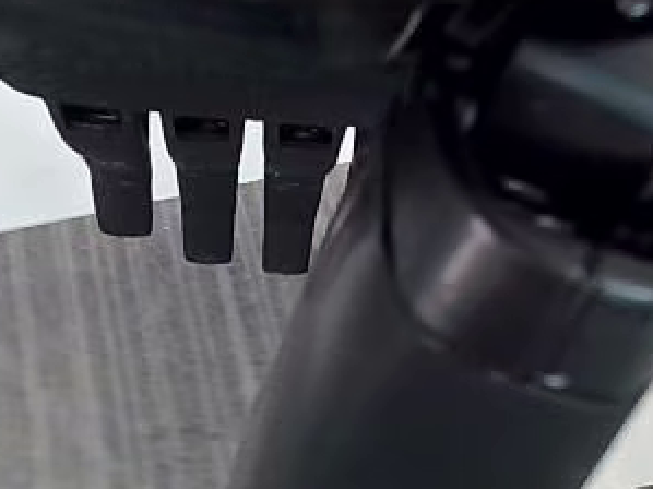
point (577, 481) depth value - 0.064m.
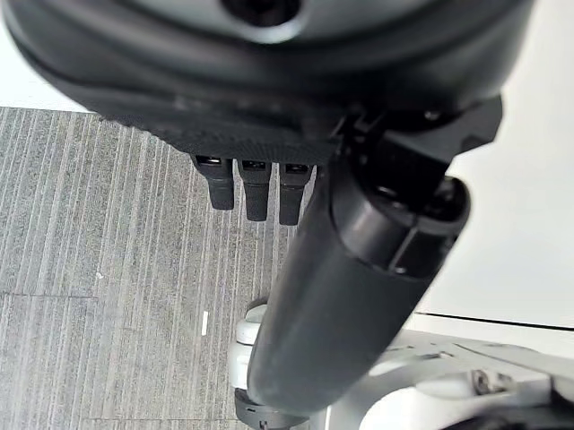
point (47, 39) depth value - 0.040m.
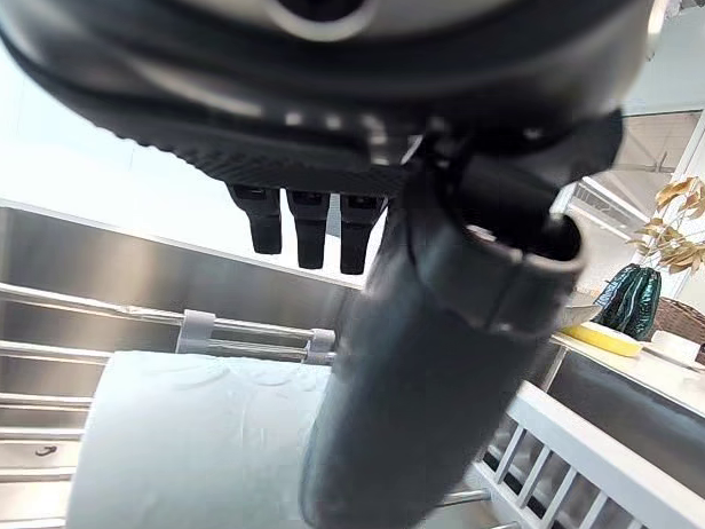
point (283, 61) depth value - 0.045m.
